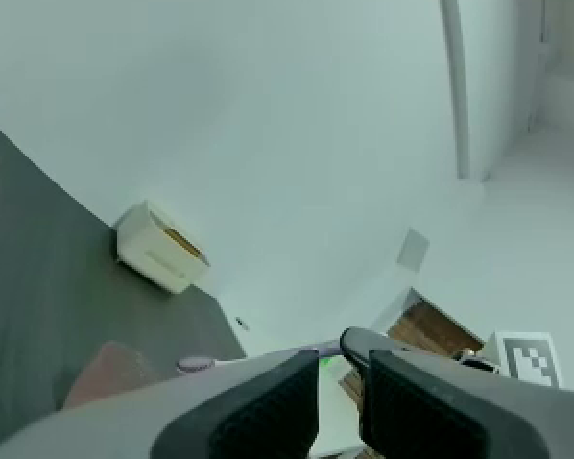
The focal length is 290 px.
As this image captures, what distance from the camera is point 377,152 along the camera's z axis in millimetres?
1059

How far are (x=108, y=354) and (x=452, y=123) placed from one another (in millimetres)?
1535

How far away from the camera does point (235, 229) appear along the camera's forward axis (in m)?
0.91

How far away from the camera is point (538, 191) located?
57.28 inches

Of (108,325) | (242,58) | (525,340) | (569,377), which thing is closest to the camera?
(525,340)

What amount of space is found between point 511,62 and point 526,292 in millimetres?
1318

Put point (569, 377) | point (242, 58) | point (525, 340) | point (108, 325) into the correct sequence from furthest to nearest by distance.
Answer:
1. point (569, 377)
2. point (242, 58)
3. point (108, 325)
4. point (525, 340)

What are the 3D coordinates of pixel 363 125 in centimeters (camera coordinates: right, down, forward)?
(26.7, -37.0, 96.1)

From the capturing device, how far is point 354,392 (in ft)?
4.81

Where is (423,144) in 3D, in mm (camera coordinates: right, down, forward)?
(618, -389, 1193)

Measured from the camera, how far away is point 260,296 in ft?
3.67

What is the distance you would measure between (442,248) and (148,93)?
162.9 centimetres

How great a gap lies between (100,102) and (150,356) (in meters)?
0.52

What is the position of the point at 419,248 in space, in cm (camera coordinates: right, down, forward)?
(72.0, 11.2, 147.2)

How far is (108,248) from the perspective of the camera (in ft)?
2.07

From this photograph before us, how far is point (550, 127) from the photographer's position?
1.64m

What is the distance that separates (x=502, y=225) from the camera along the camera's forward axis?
1.47 m

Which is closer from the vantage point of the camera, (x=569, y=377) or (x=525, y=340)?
(x=525, y=340)

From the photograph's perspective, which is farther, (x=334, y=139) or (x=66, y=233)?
(x=334, y=139)

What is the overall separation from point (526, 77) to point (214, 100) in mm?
1982

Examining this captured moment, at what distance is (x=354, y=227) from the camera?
1.22 meters

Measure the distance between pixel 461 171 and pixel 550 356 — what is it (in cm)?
161.5

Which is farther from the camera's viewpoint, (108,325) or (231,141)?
(231,141)
